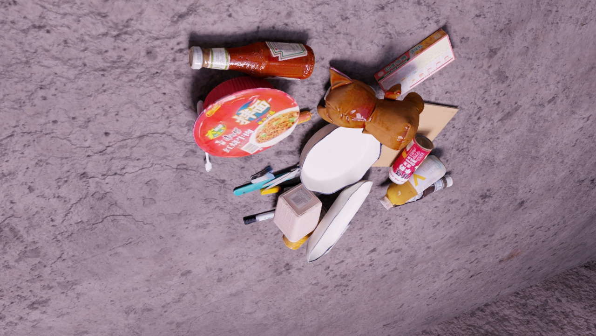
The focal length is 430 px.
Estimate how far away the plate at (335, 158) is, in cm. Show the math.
Opposite edges: (300, 155), (379, 155)
Actual size ≈ 18.0 cm
Size in the image = 379 - 300 = 79 px
Distance from the camera = focal length · actual size / size in the image = 430 · 18.0 / 79 = 98.0 cm
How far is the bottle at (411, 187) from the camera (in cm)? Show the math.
Opposite edges: (384, 206), (442, 163)
Actual size ≈ 19.7 cm
Size in the image = √((442 - 384)² + (206 - 163)²) = 72 px
Distance from the camera = focal length · actual size / size in the image = 430 · 19.7 / 72 = 117.7 cm
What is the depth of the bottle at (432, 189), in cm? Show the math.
Opposite edges: (406, 203), (449, 174)
Actual size ≈ 15.0 cm
Size in the image = √((449 - 406)² + (203 - 174)²) = 52 px
Distance from the camera = focal length · actual size / size in the image = 430 · 15.0 / 52 = 124.0 cm
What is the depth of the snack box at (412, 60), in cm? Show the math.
Opposite edges: (381, 89), (450, 42)
Actual size ≈ 16.8 cm
Size in the image = √((450 - 381)² + (89 - 42)²) = 83 px
Distance from the camera = focal length · actual size / size in the image = 430 · 16.8 / 83 = 87.0 cm
